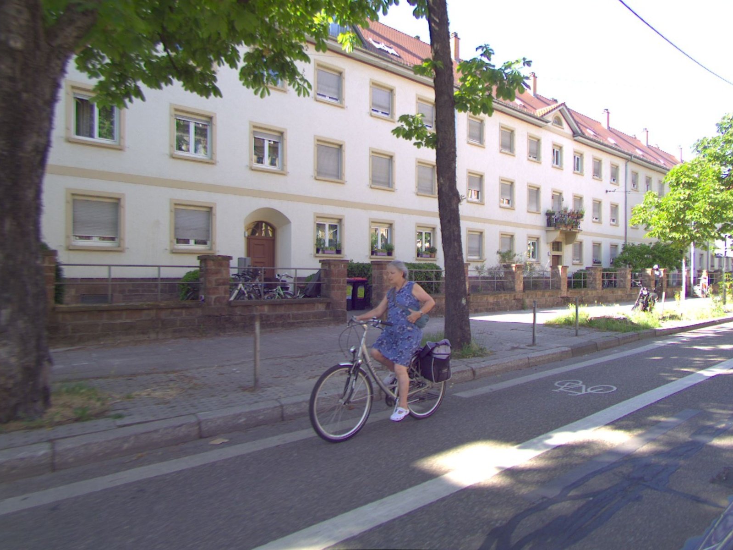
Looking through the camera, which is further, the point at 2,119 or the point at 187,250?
the point at 187,250

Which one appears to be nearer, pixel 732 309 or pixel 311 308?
pixel 311 308

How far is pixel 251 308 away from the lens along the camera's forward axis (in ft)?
33.5

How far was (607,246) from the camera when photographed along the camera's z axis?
32.5 meters

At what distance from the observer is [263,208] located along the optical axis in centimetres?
1689

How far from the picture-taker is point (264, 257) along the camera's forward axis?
57.8 feet

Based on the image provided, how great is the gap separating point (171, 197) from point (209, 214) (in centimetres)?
133

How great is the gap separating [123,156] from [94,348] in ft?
26.8

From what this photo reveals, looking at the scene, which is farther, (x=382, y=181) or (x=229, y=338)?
(x=382, y=181)

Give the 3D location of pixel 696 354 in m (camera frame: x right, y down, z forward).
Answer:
(6.19, 1.45, 8.29)

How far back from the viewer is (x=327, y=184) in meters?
18.4

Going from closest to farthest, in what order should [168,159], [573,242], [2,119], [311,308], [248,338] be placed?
1. [2,119]
2. [248,338]
3. [311,308]
4. [168,159]
5. [573,242]

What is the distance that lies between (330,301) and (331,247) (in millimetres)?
7323

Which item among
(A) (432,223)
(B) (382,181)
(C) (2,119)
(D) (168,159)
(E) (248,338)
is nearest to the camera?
(C) (2,119)

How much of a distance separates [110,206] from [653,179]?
132ft

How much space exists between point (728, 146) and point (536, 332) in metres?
16.3

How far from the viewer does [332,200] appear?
60.7ft

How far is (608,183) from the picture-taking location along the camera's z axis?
106ft

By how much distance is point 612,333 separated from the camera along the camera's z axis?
10.1m

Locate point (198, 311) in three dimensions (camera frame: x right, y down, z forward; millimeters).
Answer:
(-3456, 730, 9534)

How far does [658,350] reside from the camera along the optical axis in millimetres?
8916

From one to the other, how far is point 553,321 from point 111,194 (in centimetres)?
1321

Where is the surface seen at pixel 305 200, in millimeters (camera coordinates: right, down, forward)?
(-2356, -2774, 17767)
